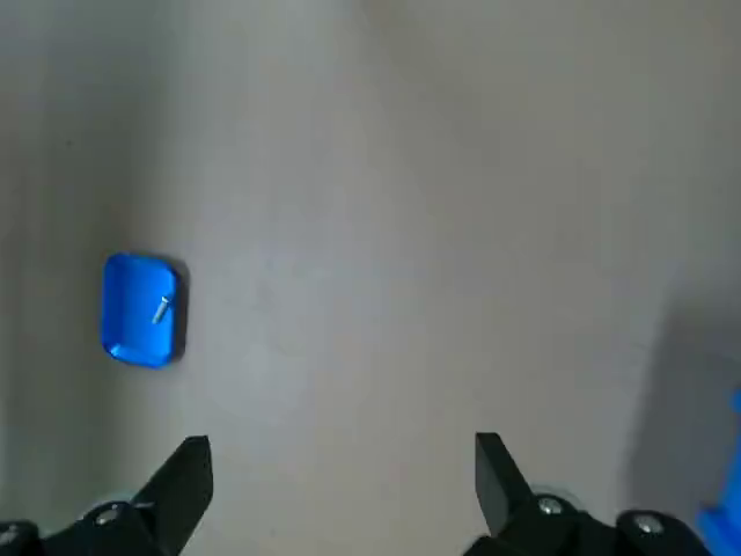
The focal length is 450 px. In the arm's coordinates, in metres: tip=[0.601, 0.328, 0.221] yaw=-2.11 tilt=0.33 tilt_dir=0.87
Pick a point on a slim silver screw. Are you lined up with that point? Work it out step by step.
Slim silver screw: pixel (163, 307)
Going straight down, the gripper lands at: (448, 331)
Gap right in the picture ≈ -0.274 m
Gap up in the picture ≈ 0.011 m
Picture right, in the arm's axes = (cos(yaw), sin(yaw)) = (cos(-2.11), sin(-2.11)) = (-0.513, -0.858)
Picture up, in the arm's axes = (-sin(yaw), cos(yaw)) = (0.858, -0.513)
Move = gap right * picture right + gap up * picture up = -0.274 * (-0.513, -0.858) + 0.011 * (0.858, -0.513) = (0.150, 0.229) m
Goal = tip + move = (0.601, 0.328) + (0.150, 0.229) = (0.751, 0.557) m
Length of the move = sqrt(0.150^2 + 0.229^2) = 0.274 m
Lined up (within 0.02 m)? 0.274 >= 0.02, so no
